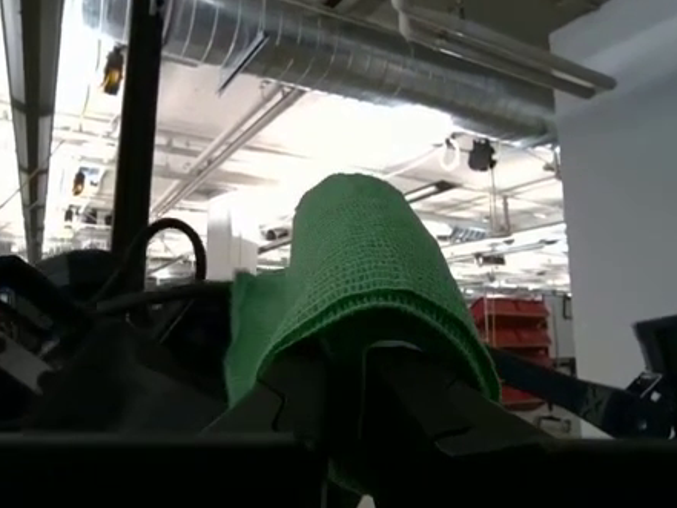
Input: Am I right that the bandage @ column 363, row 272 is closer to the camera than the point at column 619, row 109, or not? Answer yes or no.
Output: yes
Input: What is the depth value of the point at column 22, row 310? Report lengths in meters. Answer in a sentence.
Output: The range from the camera to the point at column 22, row 310 is 0.177 m.
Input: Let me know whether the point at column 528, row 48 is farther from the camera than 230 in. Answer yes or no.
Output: no
